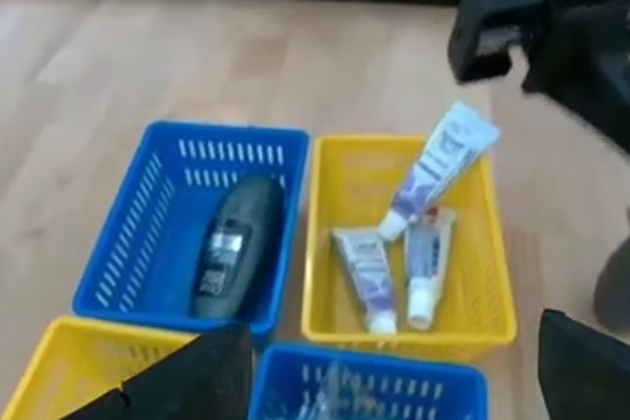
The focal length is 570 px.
**Question:** The dark oblong bottle at (230, 240) — depth, in mm?
**Answer:** About 354 mm.

**Question:** Determine the left-right offset of the dark oblong bottle at (230, 240) from the fingertips. Give it in mm.
**Answer:** 79 mm left.

**Question:** fingers to the yellow slotted plastic tray at (338, 177) how far
Give it in mm.
**Answer:** About 297 mm.

